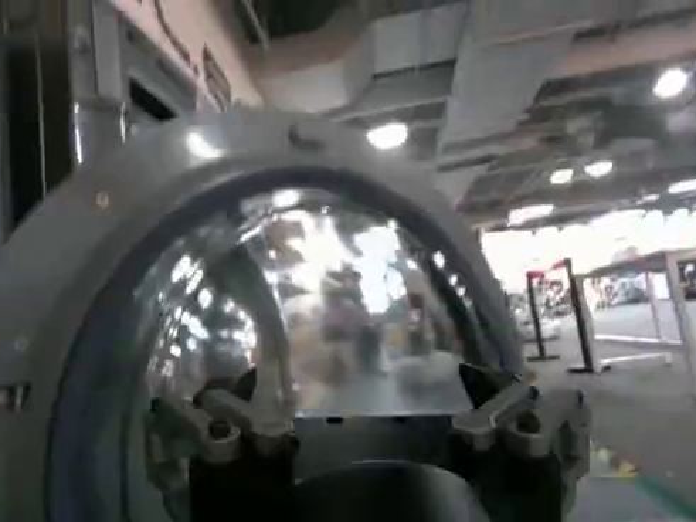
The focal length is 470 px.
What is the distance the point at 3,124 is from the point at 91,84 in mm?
148

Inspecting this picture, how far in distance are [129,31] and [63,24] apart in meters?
0.09

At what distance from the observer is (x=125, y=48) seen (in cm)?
53.4

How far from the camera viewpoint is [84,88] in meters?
0.48

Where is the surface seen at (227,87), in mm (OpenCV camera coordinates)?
(-1001, -1441, 3883)

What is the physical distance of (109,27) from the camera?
1.691 feet

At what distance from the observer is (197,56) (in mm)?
3251

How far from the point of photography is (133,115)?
1.735 ft

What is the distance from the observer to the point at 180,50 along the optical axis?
9.609 ft

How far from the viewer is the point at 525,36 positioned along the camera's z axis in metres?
4.89

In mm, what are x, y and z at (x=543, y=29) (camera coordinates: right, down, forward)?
(2000, -2368, 4810)

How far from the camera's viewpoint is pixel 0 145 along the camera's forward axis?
0.36 meters

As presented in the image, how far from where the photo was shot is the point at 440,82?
582.1 cm

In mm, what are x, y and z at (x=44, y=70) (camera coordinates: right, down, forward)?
(-307, -193, 468)
